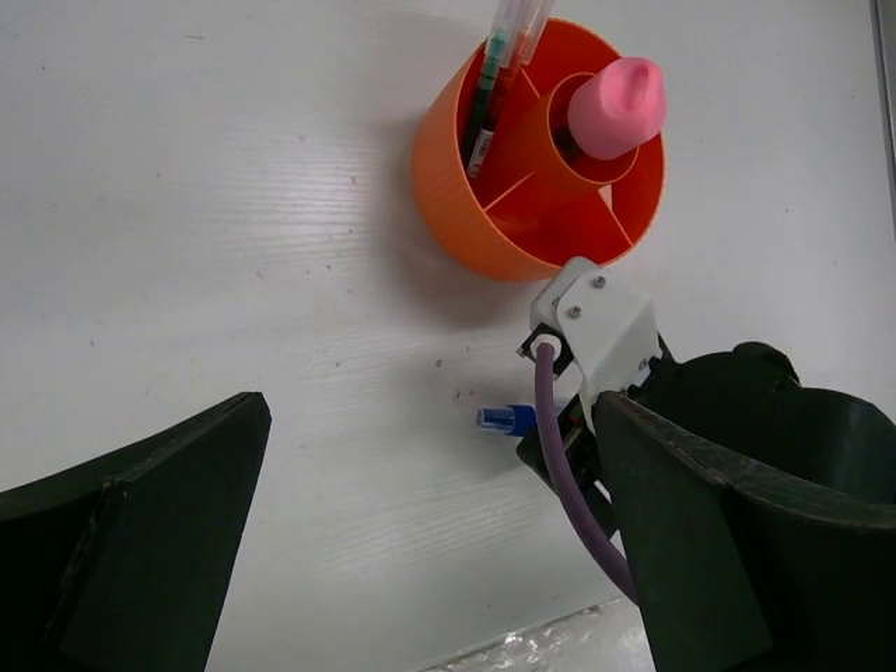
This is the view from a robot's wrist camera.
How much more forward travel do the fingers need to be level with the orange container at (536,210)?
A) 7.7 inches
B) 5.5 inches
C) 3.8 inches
A
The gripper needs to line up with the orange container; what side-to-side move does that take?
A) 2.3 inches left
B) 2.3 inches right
B
